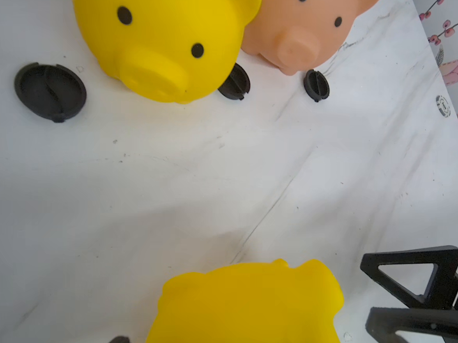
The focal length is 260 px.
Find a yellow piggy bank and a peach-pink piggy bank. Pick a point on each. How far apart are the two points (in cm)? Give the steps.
Yellow piggy bank: pixel (162, 27), depth ≈ 13.1 cm
Peach-pink piggy bank: pixel (297, 32), depth ≈ 20.8 cm
Difference across the image ≈ 9.1 cm
Depth difference = 20.8 - 13.1 = 7.7 cm
Distance = √(difference across the image² + depth difference²) = √(9.1² + 7.7²) = 11.9 cm
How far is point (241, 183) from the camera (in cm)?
22.4
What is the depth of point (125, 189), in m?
0.177
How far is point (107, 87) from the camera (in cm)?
18.7
